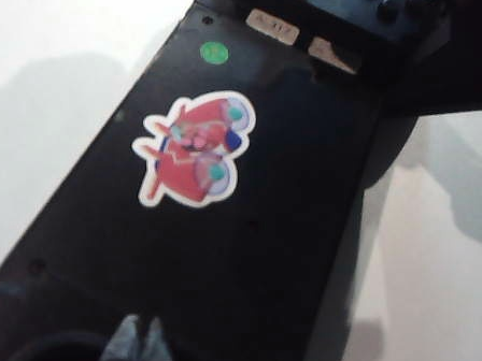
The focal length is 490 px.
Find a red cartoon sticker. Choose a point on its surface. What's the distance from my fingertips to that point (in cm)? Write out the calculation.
Where the fingertips would meet: pixel (142, 340), depth: about 9.5 cm
Red cartoon sticker: pixel (194, 149), depth: about 15.0 cm
Ahead = object depth - fingertip depth = 15.0 - 9.5 = 5.5 cm
Right of the fingertips: about 1.1 cm
Down from the fingertips: about -3.7 cm
Distance = sqrt(ahead^2 + right^2 + down^2) = sqrt(5.5^2 + 1.1^2 + (-3.7)^2) = 6.7 cm
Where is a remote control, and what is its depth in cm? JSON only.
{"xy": [256, 210], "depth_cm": 14.2}
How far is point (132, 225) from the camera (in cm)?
13.4
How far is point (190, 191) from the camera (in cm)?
14.2
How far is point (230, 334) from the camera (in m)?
0.12
